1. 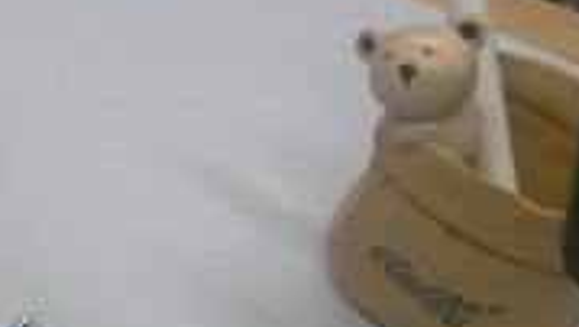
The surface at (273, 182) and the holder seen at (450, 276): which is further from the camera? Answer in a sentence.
That would be the surface at (273, 182).
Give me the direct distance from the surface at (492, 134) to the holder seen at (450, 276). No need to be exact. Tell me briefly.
Roughly 4 cm.
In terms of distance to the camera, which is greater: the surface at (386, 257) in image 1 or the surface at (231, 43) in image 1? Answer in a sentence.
The surface at (231, 43) in image 1 is further away.
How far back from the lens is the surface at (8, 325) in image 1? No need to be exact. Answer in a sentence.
That's 22 cm.
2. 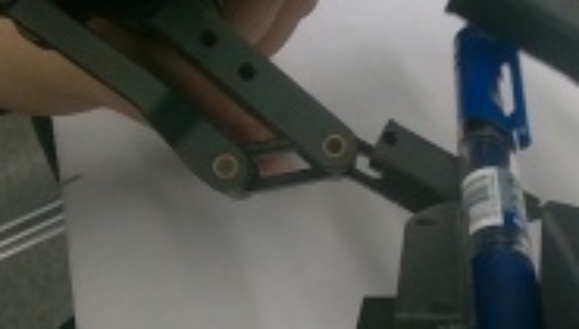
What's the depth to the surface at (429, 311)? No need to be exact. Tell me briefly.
7 cm.
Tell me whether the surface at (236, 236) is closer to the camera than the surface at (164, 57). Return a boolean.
false
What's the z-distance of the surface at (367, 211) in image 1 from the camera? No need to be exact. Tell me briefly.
22 cm or so.
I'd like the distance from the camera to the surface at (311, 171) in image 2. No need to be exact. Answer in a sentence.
I'd say 15 cm.
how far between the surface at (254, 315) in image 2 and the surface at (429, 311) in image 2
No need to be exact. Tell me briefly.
Close to 15 cm.
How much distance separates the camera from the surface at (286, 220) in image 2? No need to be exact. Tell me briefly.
24 cm from the camera.
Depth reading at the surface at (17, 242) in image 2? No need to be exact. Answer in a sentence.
I'd estimate 110 cm.
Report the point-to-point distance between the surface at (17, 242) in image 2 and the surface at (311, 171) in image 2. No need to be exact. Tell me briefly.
104 cm
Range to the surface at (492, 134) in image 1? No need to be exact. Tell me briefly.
Estimated at 21 cm.
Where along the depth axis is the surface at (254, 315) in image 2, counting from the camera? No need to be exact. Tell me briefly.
About 21 cm from the camera.
